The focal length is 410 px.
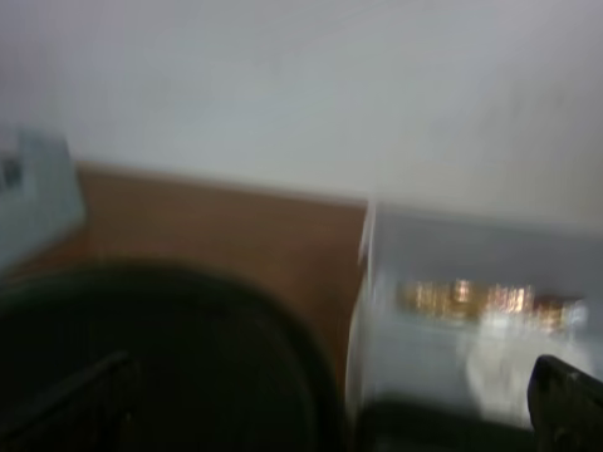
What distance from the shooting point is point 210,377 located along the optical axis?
1.049ft

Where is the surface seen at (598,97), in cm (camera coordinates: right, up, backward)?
(38.0, 16.5, -48.9)

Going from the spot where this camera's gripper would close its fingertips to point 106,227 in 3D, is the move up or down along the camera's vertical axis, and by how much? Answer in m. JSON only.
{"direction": "up", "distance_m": 0.032}

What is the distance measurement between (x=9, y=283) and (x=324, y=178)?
0.406 meters

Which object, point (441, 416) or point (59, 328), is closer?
point (441, 416)

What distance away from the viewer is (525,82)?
50.5cm

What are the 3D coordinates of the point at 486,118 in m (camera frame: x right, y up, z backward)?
(0.253, 0.146, -0.536)

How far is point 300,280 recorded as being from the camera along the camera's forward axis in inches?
17.46

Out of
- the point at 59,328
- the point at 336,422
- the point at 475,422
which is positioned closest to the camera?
the point at 475,422

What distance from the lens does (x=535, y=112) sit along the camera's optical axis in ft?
1.697

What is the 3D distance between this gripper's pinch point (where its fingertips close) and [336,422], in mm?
204

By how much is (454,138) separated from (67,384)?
566 millimetres

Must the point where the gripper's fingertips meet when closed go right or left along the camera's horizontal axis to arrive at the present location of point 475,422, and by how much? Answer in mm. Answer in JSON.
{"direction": "right", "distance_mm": 102}

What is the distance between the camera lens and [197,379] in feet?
1.040

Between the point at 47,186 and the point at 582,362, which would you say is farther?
the point at 47,186

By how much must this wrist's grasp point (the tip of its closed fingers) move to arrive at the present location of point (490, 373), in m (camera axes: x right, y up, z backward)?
(0.133, -0.075, -0.196)

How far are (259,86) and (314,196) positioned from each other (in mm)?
183

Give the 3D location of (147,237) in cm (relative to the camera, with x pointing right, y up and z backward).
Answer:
(-18.7, -1.5, -51.3)

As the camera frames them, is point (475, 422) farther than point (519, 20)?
No

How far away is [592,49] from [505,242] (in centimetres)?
29.6

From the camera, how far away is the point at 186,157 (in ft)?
2.180

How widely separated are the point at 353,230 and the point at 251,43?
294 mm

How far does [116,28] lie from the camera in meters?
0.600

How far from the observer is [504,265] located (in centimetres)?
39.2

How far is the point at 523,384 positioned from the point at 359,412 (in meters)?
0.124

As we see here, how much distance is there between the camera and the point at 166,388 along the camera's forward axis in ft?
1.015

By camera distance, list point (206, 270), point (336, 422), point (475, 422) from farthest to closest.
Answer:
1. point (206, 270)
2. point (336, 422)
3. point (475, 422)
